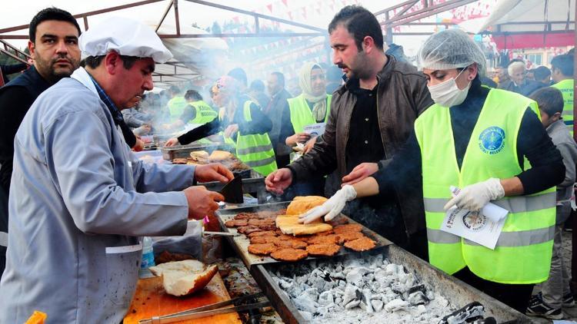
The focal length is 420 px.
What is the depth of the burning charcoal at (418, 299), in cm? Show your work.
Opposite edges: (407, 300), (427, 297)
Real size ≈ 9.6 cm
Apparent size = √((427 − 407)² + (300 − 297)²) = 20 px
Distance from the camera = focal length × real size / apparent size = 420 × 9.6 / 20 = 201.6 cm
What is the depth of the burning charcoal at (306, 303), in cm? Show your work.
Opposite edges: (294, 303), (317, 303)
Real size ≈ 11.3 cm
Apparent size = 317 − 294 = 23 px
Distance from the camera = focal length × real size / apparent size = 420 × 11.3 / 23 = 206.3 cm
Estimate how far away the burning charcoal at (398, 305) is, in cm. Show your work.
Opposite edges: (384, 308), (408, 303)
Real size ≈ 12.1 cm
Apparent size = √((408 − 384)² + (308 − 303)²) = 25 px
Distance from the camera = focal length × real size / apparent size = 420 × 12.1 / 25 = 203.3 cm
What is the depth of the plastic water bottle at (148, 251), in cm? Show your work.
Opposite edges: (147, 236), (147, 268)
Real size ≈ 21.6 cm
Apparent size = 268 − 236 = 32 px
Distance from the camera = focal length × real size / apparent size = 420 × 21.6 / 32 = 283.5 cm
